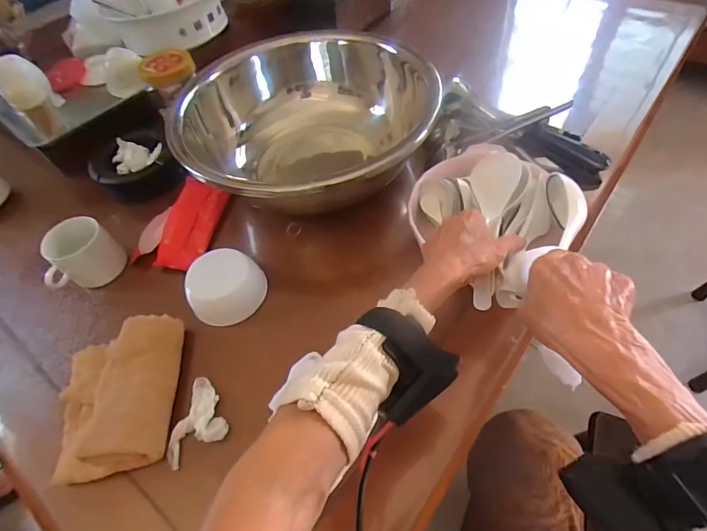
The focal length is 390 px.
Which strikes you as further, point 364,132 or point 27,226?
point 27,226

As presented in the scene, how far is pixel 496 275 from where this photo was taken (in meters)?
0.386

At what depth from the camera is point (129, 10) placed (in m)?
0.753

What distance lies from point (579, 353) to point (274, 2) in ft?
3.109

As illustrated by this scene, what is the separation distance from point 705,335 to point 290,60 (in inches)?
42.42

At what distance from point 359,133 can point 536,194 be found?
318 millimetres

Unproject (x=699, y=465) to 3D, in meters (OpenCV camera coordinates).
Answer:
(0.184, 0.106, 0.200)

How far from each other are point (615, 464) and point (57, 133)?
2.730ft

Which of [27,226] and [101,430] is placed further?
[27,226]

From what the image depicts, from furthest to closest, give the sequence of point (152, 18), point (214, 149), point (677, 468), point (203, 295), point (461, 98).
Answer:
point (152, 18) > point (461, 98) > point (214, 149) > point (203, 295) > point (677, 468)

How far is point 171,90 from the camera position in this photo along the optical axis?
0.680 meters

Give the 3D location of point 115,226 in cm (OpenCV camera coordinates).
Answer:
(-47.8, -8.0, 82.0)

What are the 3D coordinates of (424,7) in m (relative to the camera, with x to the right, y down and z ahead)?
(0.191, -0.688, 1.031)

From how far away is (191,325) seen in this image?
48.0 cm

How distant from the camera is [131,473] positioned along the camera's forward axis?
399 millimetres

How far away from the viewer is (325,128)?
649mm

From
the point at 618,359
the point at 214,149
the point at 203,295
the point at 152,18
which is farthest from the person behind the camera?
the point at 152,18

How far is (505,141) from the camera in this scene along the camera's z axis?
58.0cm

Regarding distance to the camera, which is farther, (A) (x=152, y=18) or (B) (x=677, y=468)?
(A) (x=152, y=18)

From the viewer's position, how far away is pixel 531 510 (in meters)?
0.366

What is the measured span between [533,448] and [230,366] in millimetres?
336

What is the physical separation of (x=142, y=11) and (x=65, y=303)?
0.559 metres

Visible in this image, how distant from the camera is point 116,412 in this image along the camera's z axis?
38.6 cm
